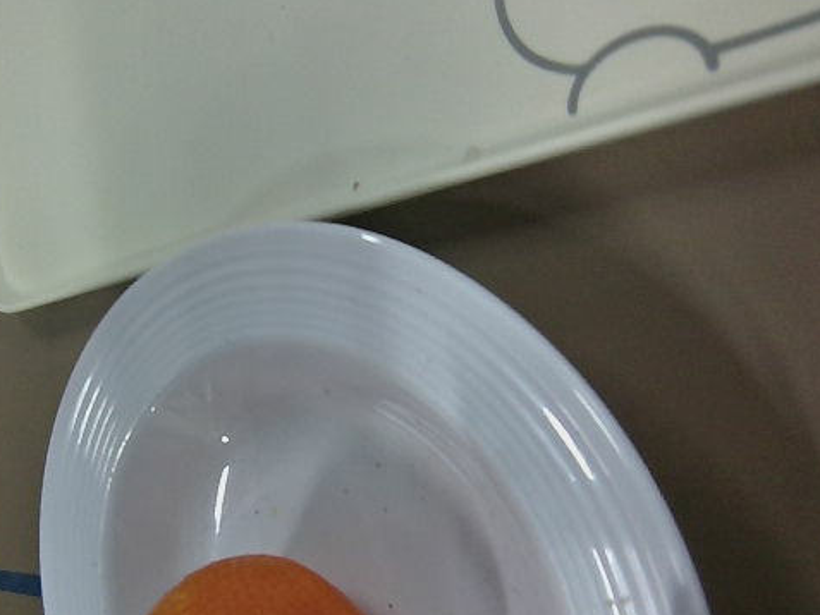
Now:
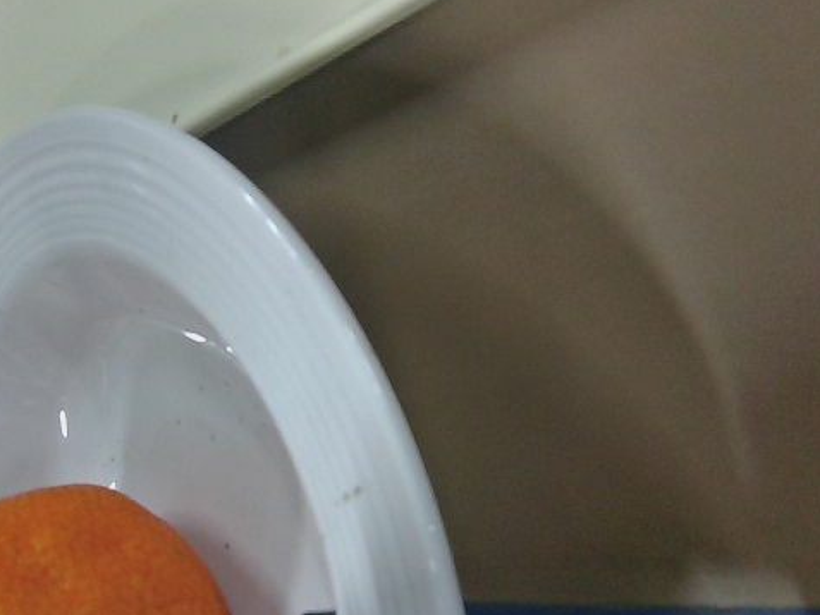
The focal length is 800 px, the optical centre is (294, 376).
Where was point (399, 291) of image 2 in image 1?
hidden
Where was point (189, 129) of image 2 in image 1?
[370, 207]
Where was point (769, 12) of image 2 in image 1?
out of view
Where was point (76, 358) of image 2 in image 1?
[226, 377]
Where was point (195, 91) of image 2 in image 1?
[379, 169]
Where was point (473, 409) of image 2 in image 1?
hidden
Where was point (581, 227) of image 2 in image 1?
[719, 345]
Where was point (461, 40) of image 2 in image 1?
[637, 174]
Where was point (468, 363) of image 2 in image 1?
hidden
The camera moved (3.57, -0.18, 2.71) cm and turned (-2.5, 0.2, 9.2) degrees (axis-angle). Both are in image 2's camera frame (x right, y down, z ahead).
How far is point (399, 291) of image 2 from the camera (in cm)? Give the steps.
In image 1: hidden, so can't triangulate
Depth ≈ 16.6 cm
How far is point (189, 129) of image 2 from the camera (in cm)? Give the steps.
In image 1: (370, 207)
Lens distortion: small
Without the rotation = (370, 207) rotated by (2.5, -0.2, -9.2) degrees = (337, 160)
Disparity in x = 337 − 189 = 148 px
Pixels from centre = 337 − 294 = 43 px
Depth = (focal length × move right − pixels from centre × move ahead) ÷ disparity = (800 × 3.57 − 43 × 2.71) ÷ 148 = (2856 − 116.53) ÷ 148 = 2739.47 ÷ 148 = 18.5 cm
